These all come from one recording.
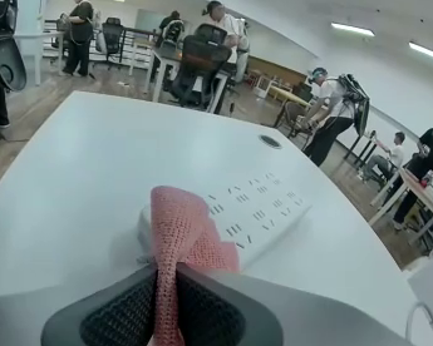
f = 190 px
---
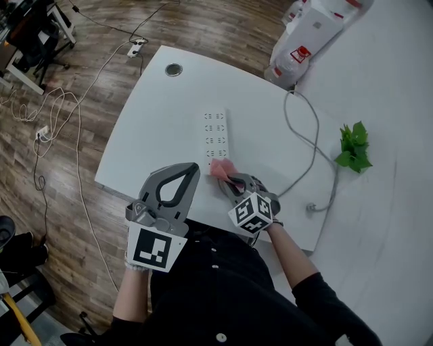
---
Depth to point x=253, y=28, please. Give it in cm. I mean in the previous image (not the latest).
465.9 centimetres
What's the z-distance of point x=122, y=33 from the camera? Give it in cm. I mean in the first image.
325.7 centimetres
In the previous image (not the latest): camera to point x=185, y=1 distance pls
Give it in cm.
376.7 centimetres
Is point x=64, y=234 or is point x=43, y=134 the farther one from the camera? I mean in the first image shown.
Point x=43, y=134
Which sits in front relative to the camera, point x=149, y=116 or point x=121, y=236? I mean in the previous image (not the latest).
Point x=121, y=236
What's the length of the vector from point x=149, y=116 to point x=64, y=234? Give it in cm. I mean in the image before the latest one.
28.8 centimetres
